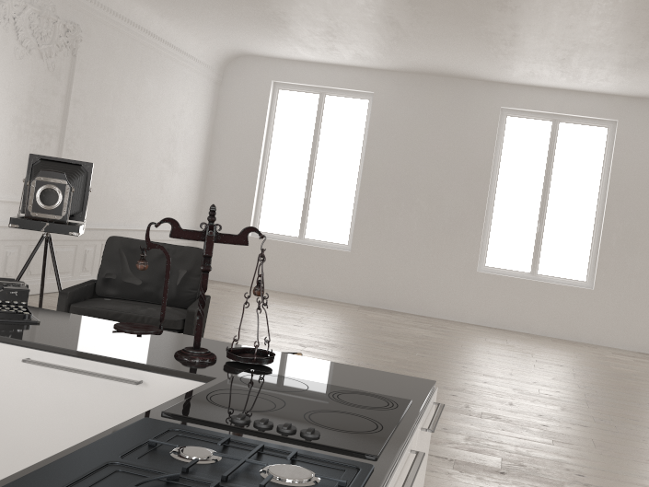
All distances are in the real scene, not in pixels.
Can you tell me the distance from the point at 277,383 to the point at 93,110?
8268 millimetres

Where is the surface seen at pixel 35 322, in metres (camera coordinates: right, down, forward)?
(-0.97, 0.26, 2.77)

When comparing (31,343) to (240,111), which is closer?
(31,343)

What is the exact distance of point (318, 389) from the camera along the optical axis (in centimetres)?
234

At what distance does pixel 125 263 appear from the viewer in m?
6.51

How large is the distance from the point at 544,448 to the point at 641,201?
25.0ft

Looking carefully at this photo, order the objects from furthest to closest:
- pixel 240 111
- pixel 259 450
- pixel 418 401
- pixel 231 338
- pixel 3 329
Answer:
pixel 240 111 → pixel 231 338 → pixel 3 329 → pixel 418 401 → pixel 259 450

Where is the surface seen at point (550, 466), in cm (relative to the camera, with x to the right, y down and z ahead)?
(145, 142, 522)

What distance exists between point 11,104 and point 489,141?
7.26 meters

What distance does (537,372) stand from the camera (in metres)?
8.91

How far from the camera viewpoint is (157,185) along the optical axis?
39.4 ft

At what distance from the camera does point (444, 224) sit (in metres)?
12.9

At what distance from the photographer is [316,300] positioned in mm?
12890

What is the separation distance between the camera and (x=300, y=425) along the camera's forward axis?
1928mm

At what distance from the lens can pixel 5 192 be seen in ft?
27.9

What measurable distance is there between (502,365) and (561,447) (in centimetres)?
330

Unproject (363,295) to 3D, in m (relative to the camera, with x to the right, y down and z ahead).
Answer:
(0.63, 0.83, 13.19)

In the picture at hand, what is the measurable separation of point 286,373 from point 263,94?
11419 mm

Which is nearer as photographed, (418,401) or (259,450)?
(259,450)

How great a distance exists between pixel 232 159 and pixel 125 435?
12.2m

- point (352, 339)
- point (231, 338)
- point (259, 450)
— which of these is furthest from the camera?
point (352, 339)

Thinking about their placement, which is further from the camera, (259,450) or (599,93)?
(599,93)

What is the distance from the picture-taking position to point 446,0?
8539mm
